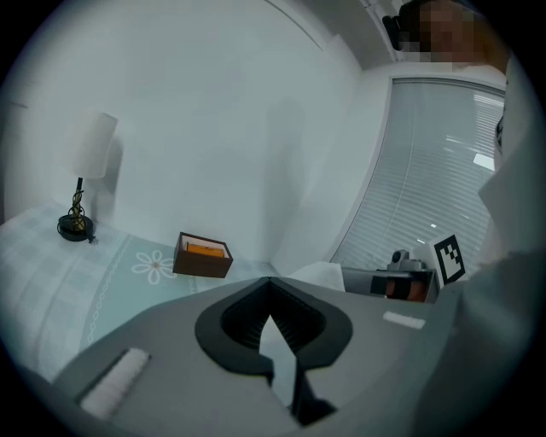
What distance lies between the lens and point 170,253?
0.416m

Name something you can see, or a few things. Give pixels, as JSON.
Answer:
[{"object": "tissue", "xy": [321, 275]}]

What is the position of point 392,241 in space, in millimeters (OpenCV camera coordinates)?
(472, 97, 398)

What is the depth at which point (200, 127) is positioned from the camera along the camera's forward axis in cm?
36.9

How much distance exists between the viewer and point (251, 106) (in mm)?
425

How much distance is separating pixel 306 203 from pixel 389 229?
1.467 feet

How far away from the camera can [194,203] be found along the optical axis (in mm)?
460

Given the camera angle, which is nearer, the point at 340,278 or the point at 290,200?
the point at 340,278

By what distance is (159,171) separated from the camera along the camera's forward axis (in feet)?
1.148

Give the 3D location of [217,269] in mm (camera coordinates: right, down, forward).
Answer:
(-208, 194, 442)

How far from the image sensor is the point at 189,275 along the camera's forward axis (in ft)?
1.266

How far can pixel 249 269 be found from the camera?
2.051ft

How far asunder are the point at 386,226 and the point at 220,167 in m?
0.710

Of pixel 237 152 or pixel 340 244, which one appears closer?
pixel 237 152

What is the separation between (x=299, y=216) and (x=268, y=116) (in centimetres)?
54.9

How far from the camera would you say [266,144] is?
52.8 centimetres

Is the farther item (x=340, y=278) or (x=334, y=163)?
(x=334, y=163)

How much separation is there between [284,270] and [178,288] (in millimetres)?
553
